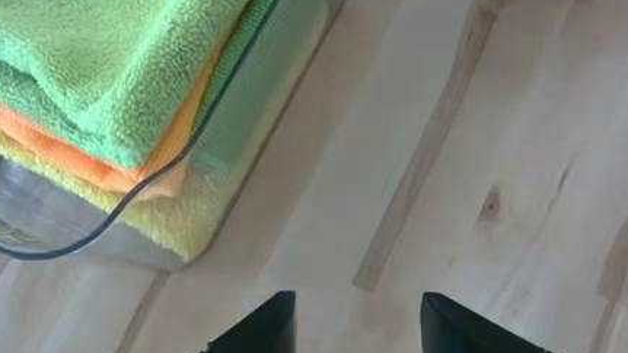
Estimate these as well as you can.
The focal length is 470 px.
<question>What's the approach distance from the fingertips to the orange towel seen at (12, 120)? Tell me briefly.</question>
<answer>5.3 in more.</answer>
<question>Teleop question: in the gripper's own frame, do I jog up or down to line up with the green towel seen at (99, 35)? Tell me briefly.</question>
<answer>Shift up.</answer>
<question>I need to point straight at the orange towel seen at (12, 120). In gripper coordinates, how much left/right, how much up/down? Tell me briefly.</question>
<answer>The gripper should go 6.2 in left and 1.1 in up.</answer>
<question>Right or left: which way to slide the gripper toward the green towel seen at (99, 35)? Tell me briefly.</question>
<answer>The answer is left.</answer>
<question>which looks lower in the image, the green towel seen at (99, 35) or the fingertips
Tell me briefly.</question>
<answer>In the image, the fingertips appear lower than the green towel seen at (99, 35).</answer>
